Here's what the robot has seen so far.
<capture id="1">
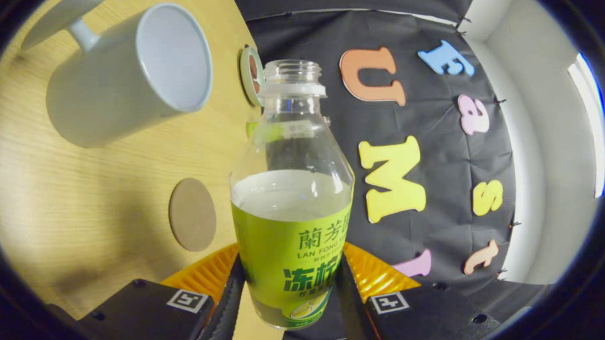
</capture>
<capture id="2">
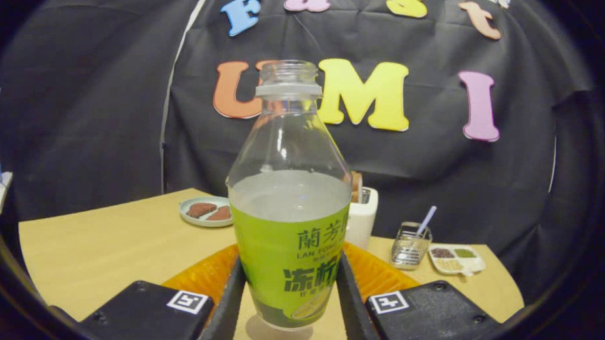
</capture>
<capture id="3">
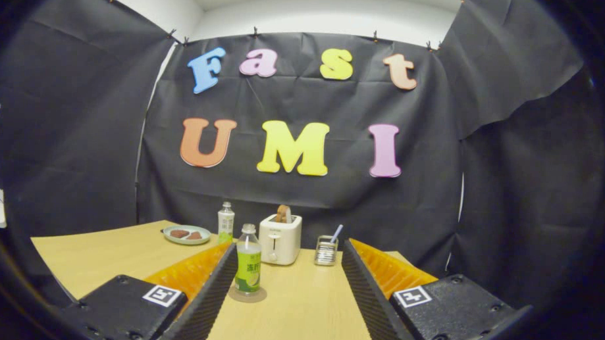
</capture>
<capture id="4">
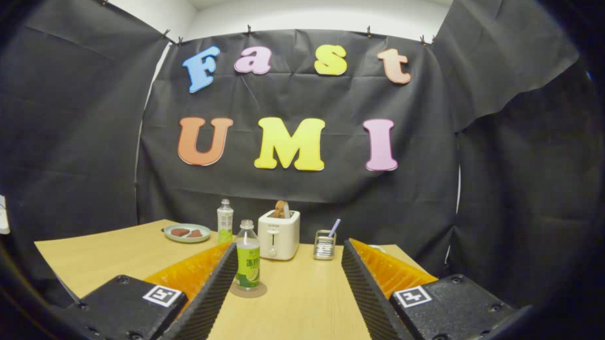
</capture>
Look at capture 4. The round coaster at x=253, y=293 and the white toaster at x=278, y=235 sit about 0.268 m from each other.
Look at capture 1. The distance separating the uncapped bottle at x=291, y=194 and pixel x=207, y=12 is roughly 0.542 m.
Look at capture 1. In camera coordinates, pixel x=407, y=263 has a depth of 0.713 m.
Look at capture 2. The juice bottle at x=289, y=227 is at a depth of 0.086 m.
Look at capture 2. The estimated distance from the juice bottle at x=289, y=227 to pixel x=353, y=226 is 0.336 m.
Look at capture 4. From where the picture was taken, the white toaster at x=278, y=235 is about 0.658 m away.
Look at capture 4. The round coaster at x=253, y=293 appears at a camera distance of 0.410 m.
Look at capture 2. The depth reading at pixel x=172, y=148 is 0.865 m.
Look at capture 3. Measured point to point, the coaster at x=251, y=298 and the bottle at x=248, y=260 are 0.118 m apart.
